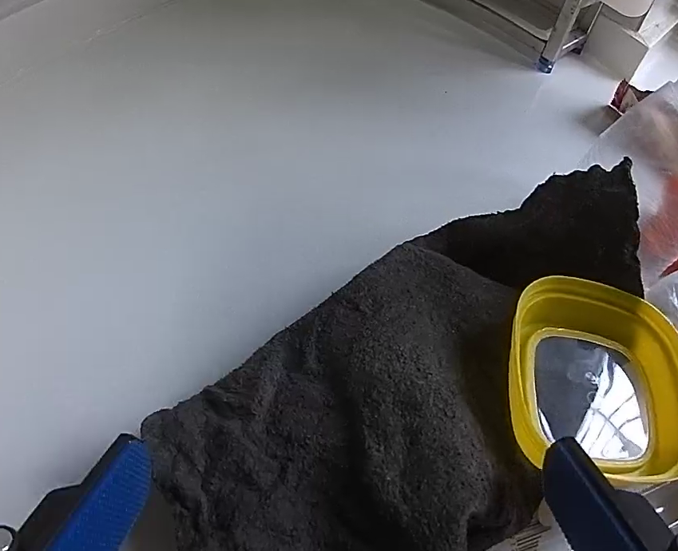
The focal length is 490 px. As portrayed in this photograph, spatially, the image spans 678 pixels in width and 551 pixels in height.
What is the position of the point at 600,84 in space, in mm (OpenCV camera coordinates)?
(200, -151, 319)

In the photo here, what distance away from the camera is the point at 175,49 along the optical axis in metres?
0.264

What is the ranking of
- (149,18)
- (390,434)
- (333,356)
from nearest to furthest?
(390,434) → (333,356) → (149,18)

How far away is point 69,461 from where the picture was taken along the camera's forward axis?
13.2cm

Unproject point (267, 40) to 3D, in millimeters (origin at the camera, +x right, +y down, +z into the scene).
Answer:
(-44, -147, 278)

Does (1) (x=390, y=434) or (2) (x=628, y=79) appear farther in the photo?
(2) (x=628, y=79)

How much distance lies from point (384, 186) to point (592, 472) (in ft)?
0.512

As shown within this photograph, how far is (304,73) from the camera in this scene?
0.260 meters

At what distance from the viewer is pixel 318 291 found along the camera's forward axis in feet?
0.594

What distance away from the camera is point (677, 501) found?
0.128 m

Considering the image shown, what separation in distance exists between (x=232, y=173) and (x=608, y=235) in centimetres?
15.5

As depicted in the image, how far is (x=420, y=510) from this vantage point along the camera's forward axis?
10.2 centimetres

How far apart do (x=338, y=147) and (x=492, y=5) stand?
19.8cm

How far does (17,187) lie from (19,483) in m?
0.136

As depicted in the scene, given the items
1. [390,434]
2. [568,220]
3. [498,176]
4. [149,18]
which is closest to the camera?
[390,434]

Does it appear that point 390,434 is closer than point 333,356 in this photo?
Yes

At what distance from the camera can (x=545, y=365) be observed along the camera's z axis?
14.4 centimetres

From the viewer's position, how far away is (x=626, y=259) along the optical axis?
153 millimetres

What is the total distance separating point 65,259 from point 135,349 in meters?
0.053

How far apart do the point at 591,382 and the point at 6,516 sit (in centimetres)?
19.7

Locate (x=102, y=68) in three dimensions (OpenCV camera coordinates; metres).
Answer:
(-0.139, -0.124, 0.247)

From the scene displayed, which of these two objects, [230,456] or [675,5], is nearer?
[230,456]

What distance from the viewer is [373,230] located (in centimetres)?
20.1
